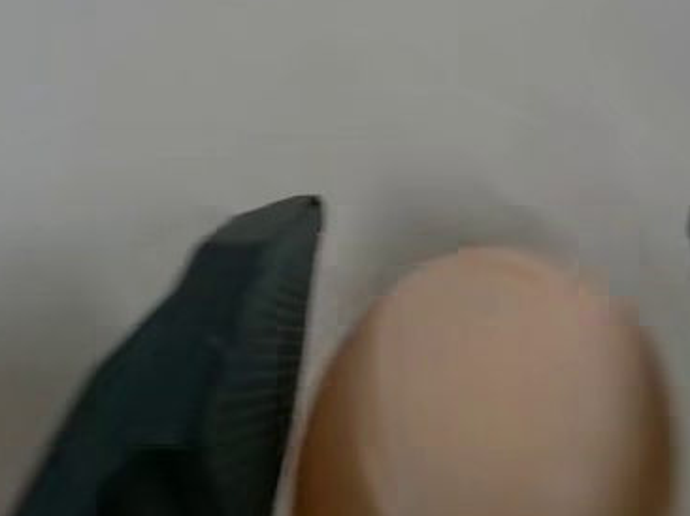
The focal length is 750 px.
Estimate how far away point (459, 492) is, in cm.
6.7
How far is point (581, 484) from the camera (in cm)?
6.8
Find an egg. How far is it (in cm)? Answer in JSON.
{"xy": [485, 467], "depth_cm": 6.8}
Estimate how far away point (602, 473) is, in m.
0.069
